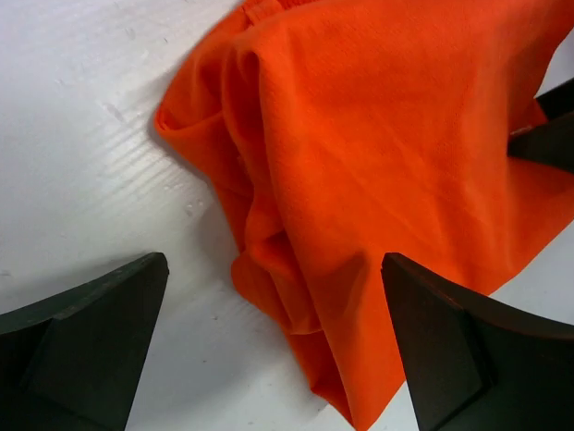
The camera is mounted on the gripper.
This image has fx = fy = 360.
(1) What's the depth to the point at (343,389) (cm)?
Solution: About 17.8 cm
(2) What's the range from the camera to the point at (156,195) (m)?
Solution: About 0.143 m
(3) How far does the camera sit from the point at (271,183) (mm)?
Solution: About 131 mm
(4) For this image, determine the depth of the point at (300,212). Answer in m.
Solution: About 0.130 m
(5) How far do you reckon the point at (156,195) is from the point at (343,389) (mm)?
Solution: About 129 mm
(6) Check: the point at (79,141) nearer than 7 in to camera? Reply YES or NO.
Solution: YES
